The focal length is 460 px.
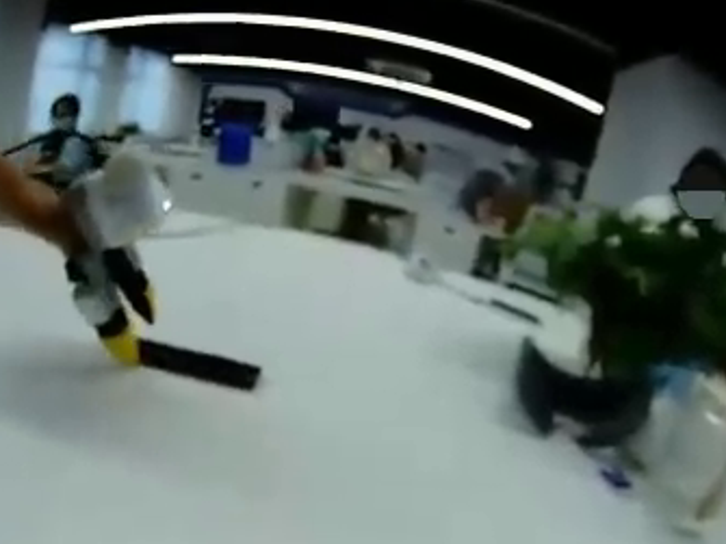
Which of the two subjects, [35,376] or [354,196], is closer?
[35,376]

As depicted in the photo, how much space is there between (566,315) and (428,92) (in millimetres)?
3411

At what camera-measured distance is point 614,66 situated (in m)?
2.956

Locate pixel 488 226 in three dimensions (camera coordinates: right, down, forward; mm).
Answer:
(743, -296, 2672)

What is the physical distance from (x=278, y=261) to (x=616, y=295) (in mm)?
598

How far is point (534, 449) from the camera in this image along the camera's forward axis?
434mm

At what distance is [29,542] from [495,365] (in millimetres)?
595

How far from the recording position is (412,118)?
4.075 meters

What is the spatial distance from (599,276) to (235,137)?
2954 millimetres

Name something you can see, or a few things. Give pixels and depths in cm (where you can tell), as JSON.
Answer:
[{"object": "potted plant", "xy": [649, 302], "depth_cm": 46.8}, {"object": "clear jar", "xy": [690, 449]}]

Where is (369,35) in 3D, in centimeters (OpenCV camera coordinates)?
(11.7, -220.7, 383.0)

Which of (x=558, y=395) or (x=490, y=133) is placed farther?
(x=490, y=133)

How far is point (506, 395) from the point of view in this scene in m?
0.541

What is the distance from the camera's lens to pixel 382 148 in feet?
11.445

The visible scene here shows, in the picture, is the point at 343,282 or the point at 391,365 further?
the point at 343,282

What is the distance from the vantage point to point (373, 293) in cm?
80.7

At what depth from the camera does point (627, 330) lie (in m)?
0.491

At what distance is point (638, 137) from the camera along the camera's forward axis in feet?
8.122
